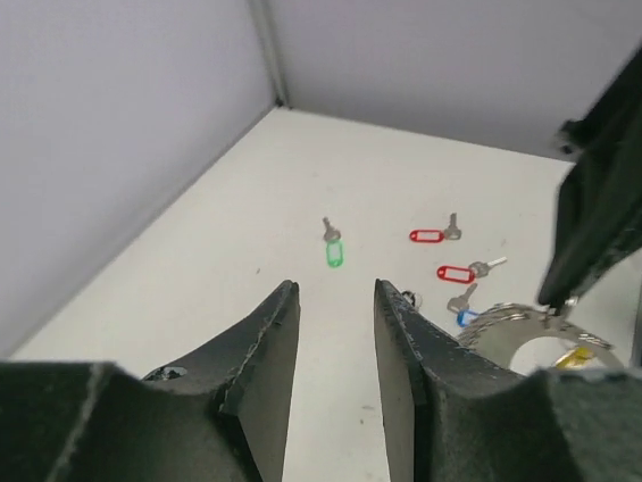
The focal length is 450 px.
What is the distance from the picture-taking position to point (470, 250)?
0.601 m

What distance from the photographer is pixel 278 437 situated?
0.102 m

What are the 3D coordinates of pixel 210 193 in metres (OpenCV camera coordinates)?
(-0.192, -0.083, 0.787)

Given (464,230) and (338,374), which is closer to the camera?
(338,374)

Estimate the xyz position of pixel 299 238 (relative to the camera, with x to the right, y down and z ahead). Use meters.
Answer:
(-0.032, -0.004, 0.675)

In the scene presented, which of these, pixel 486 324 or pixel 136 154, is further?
pixel 136 154

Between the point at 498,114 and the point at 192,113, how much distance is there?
1.772ft

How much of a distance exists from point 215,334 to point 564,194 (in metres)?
0.470

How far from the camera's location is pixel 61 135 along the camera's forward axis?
622 mm

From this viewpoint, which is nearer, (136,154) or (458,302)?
(458,302)

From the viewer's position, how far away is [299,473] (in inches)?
17.82

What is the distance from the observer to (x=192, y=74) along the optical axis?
0.781 m

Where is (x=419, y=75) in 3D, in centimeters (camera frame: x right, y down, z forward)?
(17.7, -29.6, 78.4)

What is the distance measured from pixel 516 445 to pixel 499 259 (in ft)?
1.922

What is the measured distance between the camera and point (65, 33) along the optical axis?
589mm

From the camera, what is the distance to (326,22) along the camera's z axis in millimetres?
808

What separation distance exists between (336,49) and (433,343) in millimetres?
841

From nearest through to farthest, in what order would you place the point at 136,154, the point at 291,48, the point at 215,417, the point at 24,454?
the point at 24,454 → the point at 215,417 → the point at 136,154 → the point at 291,48

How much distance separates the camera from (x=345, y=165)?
77.4 centimetres

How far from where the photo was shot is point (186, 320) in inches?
24.04

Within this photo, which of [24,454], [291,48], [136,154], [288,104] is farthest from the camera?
[288,104]

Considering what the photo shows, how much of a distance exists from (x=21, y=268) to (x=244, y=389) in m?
0.688

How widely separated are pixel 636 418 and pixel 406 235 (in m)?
0.618
